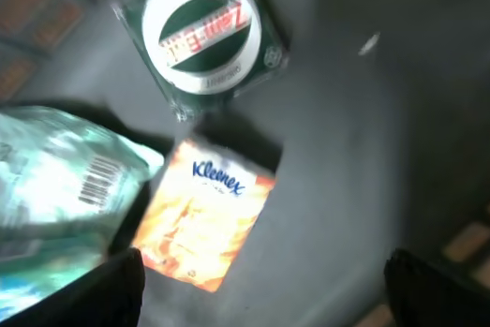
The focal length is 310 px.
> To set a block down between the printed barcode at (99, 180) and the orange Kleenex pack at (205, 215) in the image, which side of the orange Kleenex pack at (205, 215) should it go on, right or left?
left
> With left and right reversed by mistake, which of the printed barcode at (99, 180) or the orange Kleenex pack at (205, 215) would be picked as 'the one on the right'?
the printed barcode
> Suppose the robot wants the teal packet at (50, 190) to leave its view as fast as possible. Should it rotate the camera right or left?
right
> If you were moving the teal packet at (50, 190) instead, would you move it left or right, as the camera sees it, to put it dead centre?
right
